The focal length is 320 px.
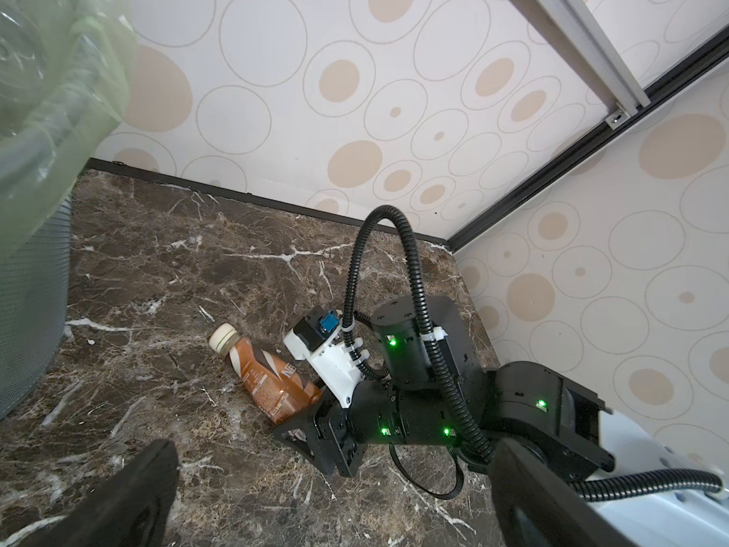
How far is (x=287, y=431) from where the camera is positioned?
1.098ft

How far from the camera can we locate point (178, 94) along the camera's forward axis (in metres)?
0.387

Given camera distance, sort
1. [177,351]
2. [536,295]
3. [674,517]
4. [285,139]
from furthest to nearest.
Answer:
[536,295]
[285,139]
[177,351]
[674,517]

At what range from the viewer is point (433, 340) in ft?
0.767

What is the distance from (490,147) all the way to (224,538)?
70.8 centimetres

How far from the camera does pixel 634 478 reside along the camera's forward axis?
202 mm

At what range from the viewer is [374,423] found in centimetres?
29.1

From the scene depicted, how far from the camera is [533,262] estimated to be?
784 mm

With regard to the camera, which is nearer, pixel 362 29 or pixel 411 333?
pixel 411 333

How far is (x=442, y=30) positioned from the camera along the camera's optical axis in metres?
0.431

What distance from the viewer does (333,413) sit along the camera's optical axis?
0.292m

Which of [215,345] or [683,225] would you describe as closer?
[215,345]

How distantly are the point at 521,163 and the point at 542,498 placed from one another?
765 mm

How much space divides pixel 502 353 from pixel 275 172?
0.667 meters

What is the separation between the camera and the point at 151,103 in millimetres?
384

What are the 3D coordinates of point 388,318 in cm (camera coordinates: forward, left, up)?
(26.3, -1.8, -3.5)

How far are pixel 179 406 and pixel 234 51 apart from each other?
0.389 metres

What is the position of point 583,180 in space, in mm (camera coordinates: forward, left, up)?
(725, -458, 184)

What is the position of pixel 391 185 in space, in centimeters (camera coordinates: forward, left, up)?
(66.7, -5.2, 16.9)

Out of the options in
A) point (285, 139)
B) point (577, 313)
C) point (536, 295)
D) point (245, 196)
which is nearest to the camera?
point (285, 139)

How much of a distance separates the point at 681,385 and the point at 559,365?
180mm

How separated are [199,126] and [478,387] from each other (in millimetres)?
461

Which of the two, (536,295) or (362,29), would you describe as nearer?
(362,29)
